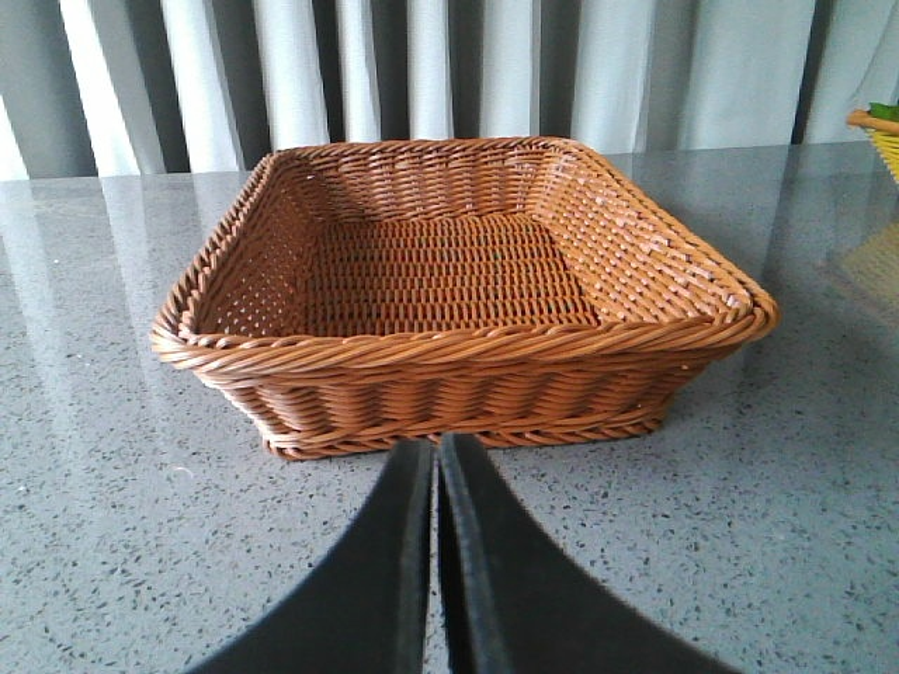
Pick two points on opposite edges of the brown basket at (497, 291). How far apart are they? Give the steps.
Physical size ≈ 24.4 cm
Edge pixels: (160, 310), (745, 276)
Apparent size = √((745 − 160)² + (310 − 276)²) = 586 px
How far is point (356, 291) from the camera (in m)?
0.428
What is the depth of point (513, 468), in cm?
29.0
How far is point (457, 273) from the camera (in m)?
0.448
